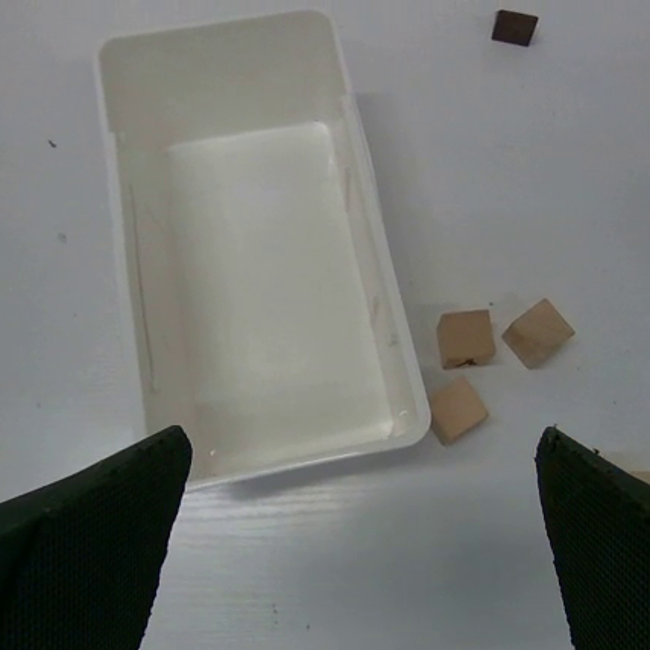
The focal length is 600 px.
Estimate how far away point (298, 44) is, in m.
0.37
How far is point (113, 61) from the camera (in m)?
0.35
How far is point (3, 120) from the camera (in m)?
0.42
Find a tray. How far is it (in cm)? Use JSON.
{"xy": [217, 37], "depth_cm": 35.3}
